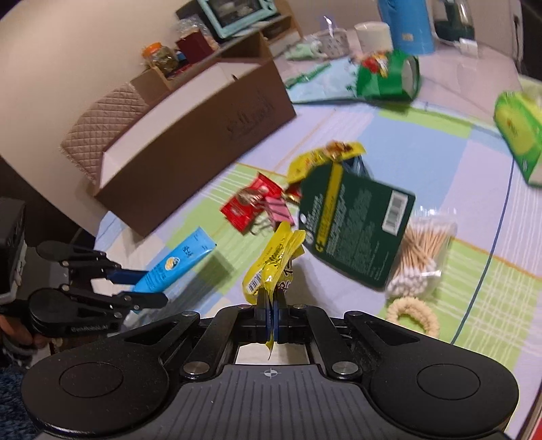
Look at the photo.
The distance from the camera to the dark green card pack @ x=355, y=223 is 0.213m.
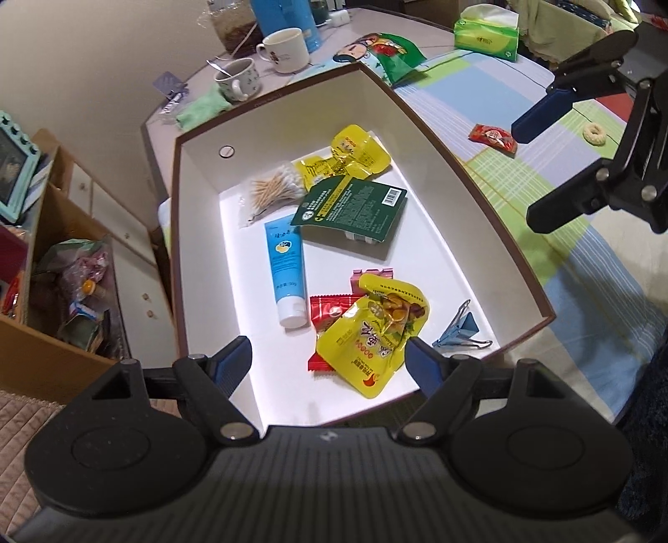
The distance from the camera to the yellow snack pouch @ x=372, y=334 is 0.257m.
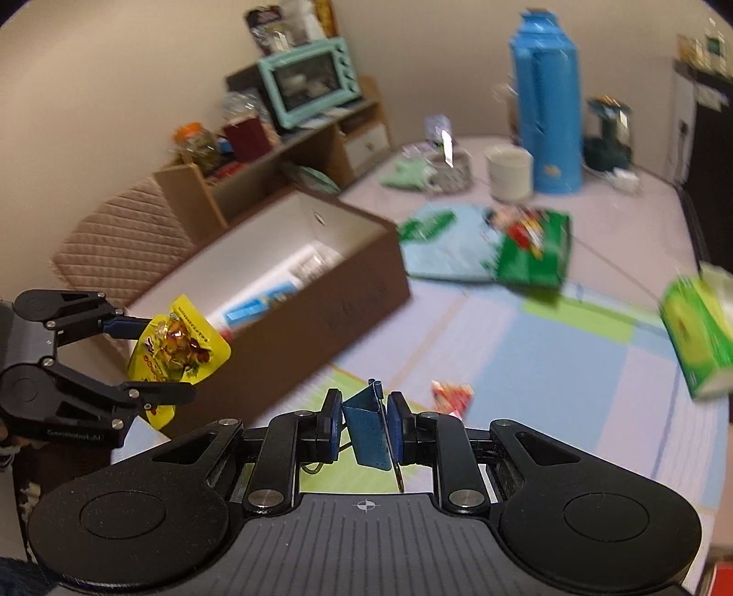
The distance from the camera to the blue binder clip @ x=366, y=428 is 0.122m.
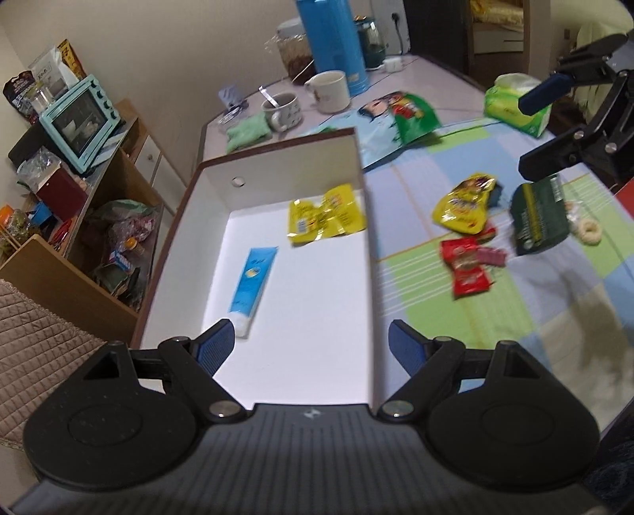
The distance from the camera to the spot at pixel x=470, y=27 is 1.932m.
